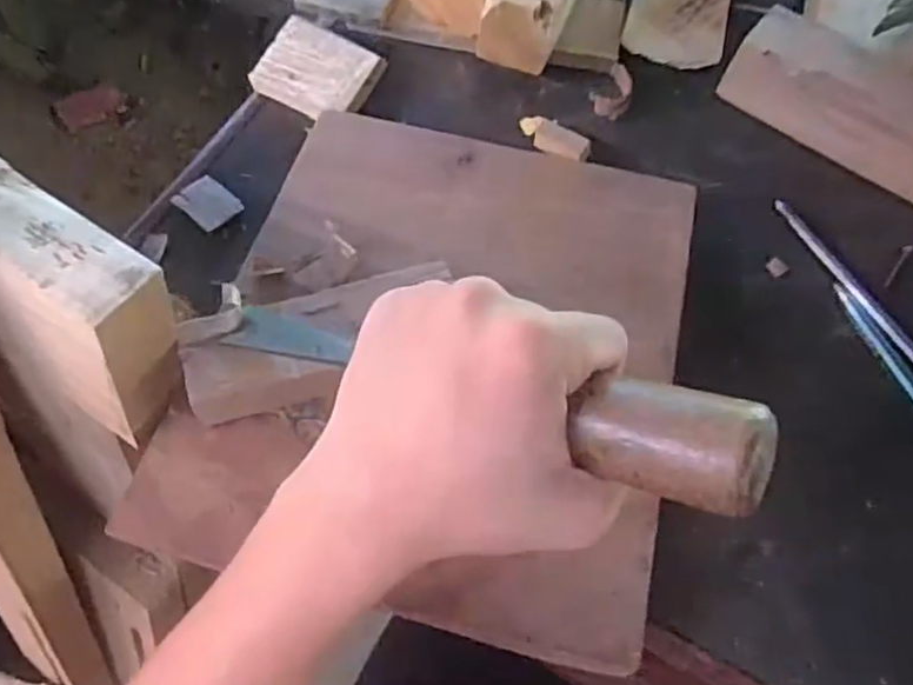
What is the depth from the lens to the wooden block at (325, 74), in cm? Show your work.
Opposite edges: (266, 49), (366, 99)
Physical span across the view ~ 7.0 cm
Span in pixels = sqrt((366 - 266)**2 + (99 - 49)**2) = 112 px
Focal length ~ 760 px
Depth = focal length * physical span / span in pixels = 760 * 7.0 / 112 = 47.5 cm
